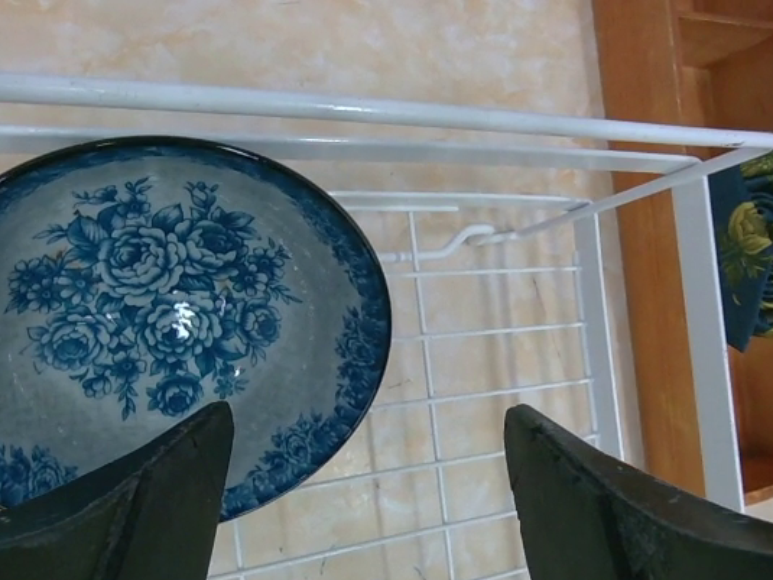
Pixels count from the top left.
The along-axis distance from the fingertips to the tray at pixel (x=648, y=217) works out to 174 mm.
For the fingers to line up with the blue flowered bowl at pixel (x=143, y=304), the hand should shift 72 mm to the left.
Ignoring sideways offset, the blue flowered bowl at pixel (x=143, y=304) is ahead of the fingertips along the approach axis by 44 mm.
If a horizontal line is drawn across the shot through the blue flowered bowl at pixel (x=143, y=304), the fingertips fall below it.
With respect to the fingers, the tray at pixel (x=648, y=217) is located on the right.
